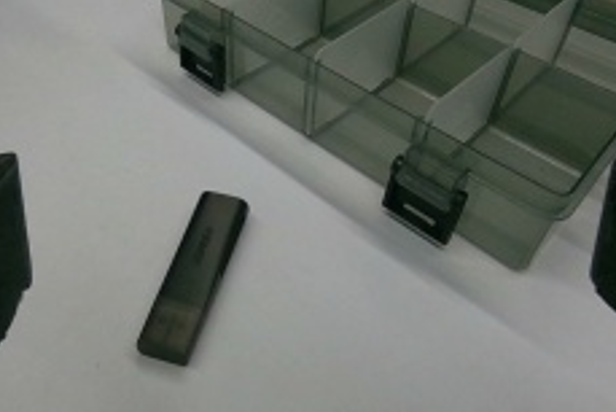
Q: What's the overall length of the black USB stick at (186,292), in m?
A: 0.060 m end to end.
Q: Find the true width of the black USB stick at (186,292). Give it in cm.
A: I'd say 1.7 cm.
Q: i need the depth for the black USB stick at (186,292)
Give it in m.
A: The depth is 0.182 m.
